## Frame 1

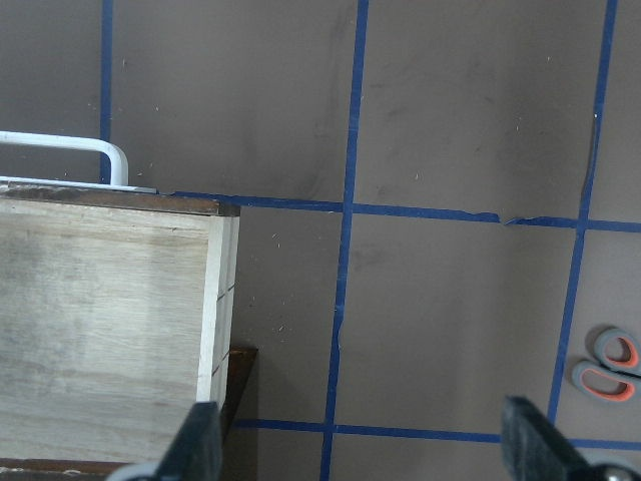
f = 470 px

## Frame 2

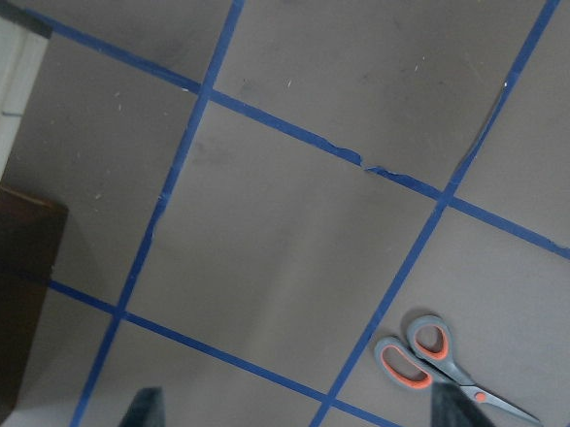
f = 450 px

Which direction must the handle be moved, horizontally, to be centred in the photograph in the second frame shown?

left

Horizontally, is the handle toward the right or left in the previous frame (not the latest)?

left

